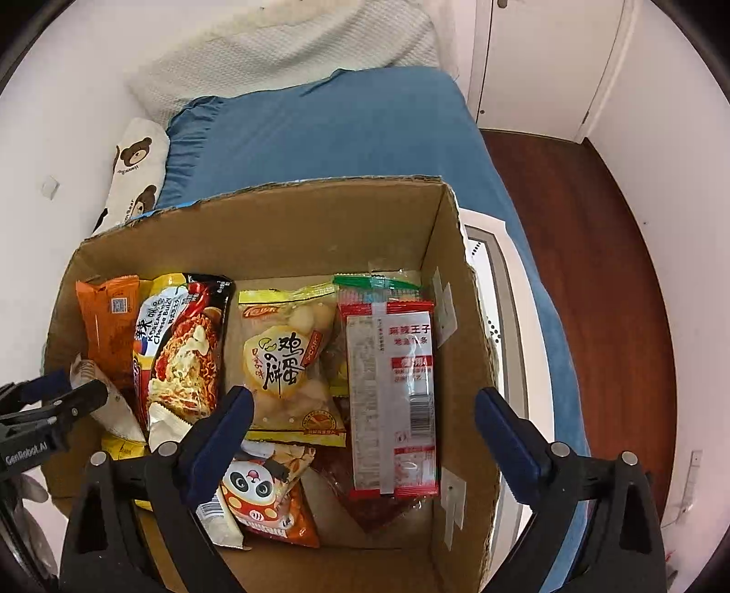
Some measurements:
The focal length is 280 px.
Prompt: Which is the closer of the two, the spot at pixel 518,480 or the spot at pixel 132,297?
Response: spot at pixel 518,480

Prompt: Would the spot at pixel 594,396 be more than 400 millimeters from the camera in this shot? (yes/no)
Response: yes

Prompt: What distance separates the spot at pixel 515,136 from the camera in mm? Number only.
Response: 1305

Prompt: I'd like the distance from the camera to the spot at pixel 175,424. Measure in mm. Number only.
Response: 137

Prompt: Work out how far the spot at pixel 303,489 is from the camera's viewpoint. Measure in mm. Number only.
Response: 168

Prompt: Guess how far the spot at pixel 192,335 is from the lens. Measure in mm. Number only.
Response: 190

